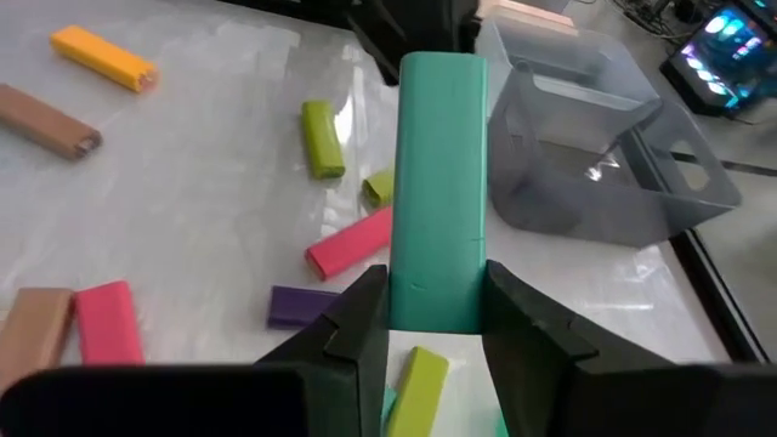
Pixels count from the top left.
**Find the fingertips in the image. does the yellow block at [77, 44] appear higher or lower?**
In the image, the yellow block at [77, 44] appears higher than the fingertips.

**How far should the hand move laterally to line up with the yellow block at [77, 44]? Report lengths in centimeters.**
My estimate is 25.3 cm left.

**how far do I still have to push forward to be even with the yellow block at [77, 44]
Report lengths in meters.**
0.239 m ahead.

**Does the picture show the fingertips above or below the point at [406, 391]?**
The fingertips appear above the point at [406, 391] in the picture.

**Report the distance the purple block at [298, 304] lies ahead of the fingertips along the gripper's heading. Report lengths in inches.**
Around 4.6 in to go.

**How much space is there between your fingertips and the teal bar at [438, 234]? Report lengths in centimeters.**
The teal bar at [438, 234] is 1.7 cm away.

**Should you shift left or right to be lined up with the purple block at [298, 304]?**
Looks like left.

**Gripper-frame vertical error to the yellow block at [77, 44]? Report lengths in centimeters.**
Go 7.7 cm up.

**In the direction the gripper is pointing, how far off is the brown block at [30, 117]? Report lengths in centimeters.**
Around 17.6 cm forward.

